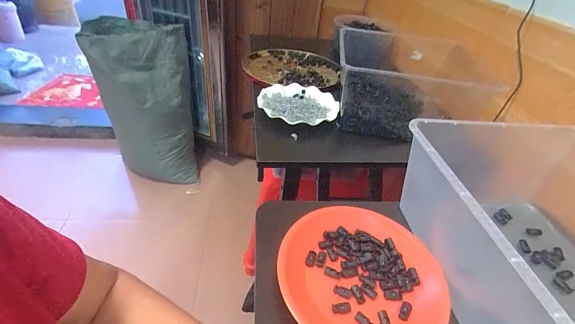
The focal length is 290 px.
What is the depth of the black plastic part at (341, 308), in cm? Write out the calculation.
Opposite edges: (331, 309), (351, 307)
True size ≈ 2.2 cm
Size in the image = √((351 − 331)² + (309 − 307)²) = 20 px
Depth = focal length × true size ÷ size in the image = 290 × 2.2 ÷ 20 = 31.9 cm
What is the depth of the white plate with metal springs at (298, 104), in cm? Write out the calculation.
Opposite edges: (256, 102), (339, 106)
True size ≈ 19.6 cm
Size in the image = √((339 − 256)² + (106 − 102)²) = 83 px
Depth = focal length × true size ÷ size in the image = 290 × 19.6 ÷ 83 = 68.5 cm
